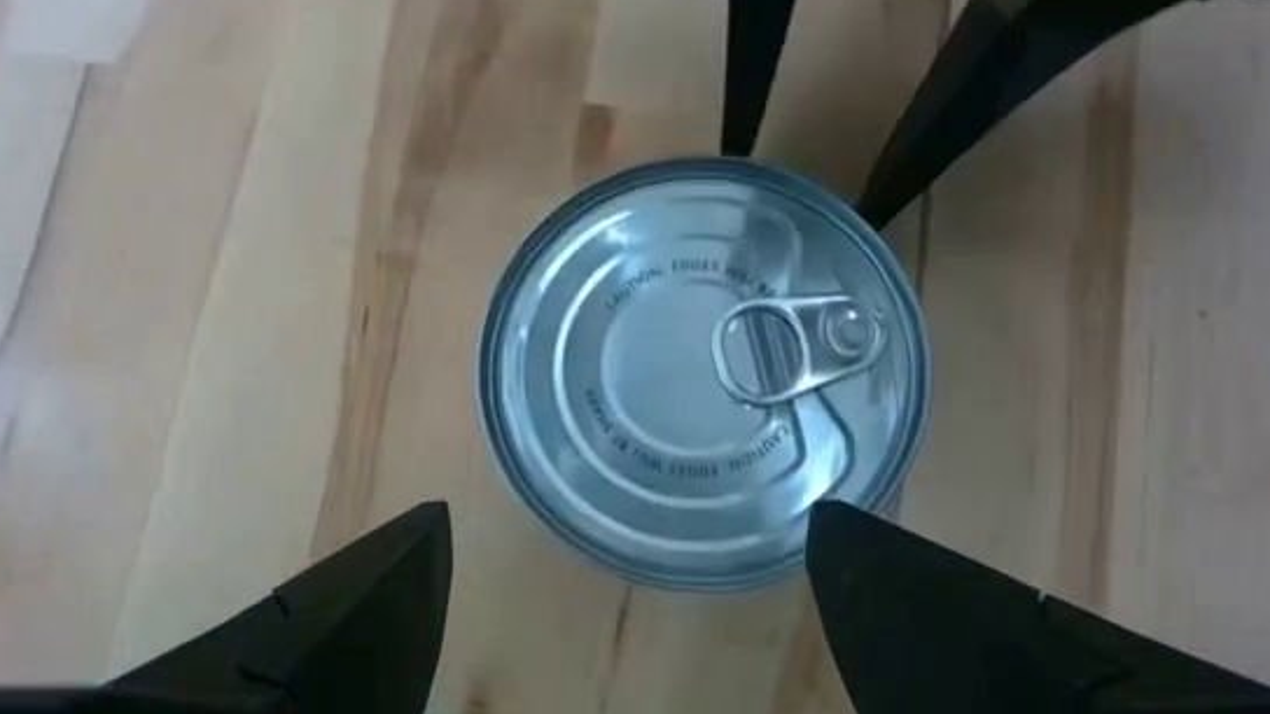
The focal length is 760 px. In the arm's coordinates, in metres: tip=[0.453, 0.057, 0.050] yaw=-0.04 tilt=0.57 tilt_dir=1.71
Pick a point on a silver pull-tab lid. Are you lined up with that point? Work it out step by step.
Silver pull-tab lid: pixel (701, 379)
Where the gripper would land: (641, 535)
Offset right in the picture ≈ 0.012 m
Offset up in the picture ≈ 0.028 m
Picture right, in the arm's axes = (cos(yaw), sin(yaw)) = (cos(-0.04), sin(-0.04)) = (0.999, -0.040)
Picture up, in the arm's axes = (-sin(yaw), cos(yaw)) = (0.040, 0.999)
Move = offset right × picture right + offset up × picture up = 0.012 × (0.999, -0.040) + 0.028 × (0.040, 0.999) = (0.013, 0.027) m
Target = tip + move = (0.453, 0.057) + (0.013, 0.027) = (0.466, 0.084) m
Distance to move = √(0.013² + 0.027²) = 0.030 m
Lined up (within 0.02 m)? 0.030 ≥ 0.02, so no
